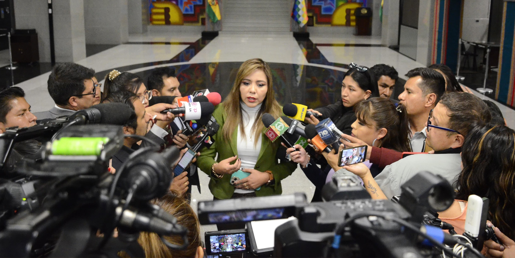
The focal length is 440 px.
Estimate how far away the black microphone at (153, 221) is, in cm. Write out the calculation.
Opposite edges: (116, 217), (185, 228)
True size parallel to the image plane: about 10.3 cm
Size in the image = sqrt((185 - 116)^2 + (228 - 217)^2) = 70 px
Distance from the camera = focal length * true size / size in the image = 440 * 10.3 / 70 = 64.7 cm
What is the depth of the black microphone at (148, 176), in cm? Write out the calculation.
Opposite edges: (116, 172), (172, 172)
True size parallel to the image plane: about 8.3 cm
Size in the image = 172 - 116 = 56 px
Distance from the camera = focal length * true size / size in the image = 440 * 8.3 / 56 = 65.2 cm
